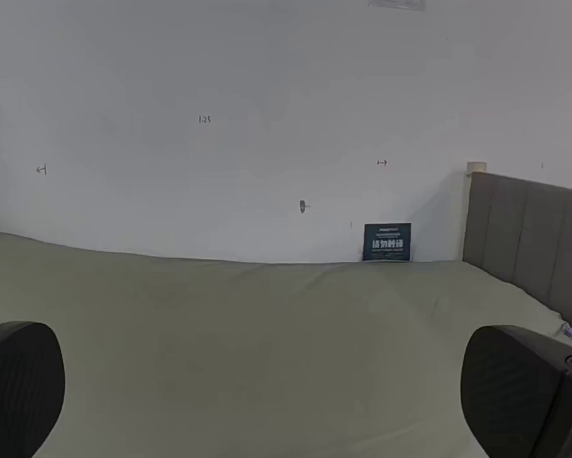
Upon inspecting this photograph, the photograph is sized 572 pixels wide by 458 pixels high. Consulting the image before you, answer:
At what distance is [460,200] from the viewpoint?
122.3 cm

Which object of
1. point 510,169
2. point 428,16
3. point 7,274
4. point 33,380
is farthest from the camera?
point 510,169

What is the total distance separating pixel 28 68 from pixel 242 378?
129.6 centimetres

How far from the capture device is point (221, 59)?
41.87 inches

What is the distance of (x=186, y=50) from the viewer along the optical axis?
3.433ft

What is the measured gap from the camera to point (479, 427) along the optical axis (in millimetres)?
77

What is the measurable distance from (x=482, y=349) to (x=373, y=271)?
105.2 centimetres

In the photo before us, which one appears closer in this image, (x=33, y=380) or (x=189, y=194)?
(x=33, y=380)

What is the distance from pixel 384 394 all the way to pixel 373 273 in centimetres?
56.8

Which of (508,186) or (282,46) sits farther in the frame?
(282,46)

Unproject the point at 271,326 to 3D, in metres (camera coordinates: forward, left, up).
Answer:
(0.761, 0.029, -0.212)

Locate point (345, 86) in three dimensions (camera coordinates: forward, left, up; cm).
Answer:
(111.3, -20.5, 46.7)

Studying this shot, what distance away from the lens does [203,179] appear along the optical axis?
116.0cm

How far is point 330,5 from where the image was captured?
103.7 cm

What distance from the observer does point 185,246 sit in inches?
47.61

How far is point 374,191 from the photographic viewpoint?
3.964 ft

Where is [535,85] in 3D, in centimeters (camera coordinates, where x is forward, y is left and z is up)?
(115.3, -103.7, 52.2)

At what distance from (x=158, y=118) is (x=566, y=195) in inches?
47.54

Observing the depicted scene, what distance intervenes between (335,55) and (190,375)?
3.356ft

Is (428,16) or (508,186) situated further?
(428,16)

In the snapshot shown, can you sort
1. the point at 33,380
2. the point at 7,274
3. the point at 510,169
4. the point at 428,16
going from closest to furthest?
the point at 33,380
the point at 7,274
the point at 428,16
the point at 510,169

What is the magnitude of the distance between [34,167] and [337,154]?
1124mm

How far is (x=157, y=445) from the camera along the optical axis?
1.351 ft
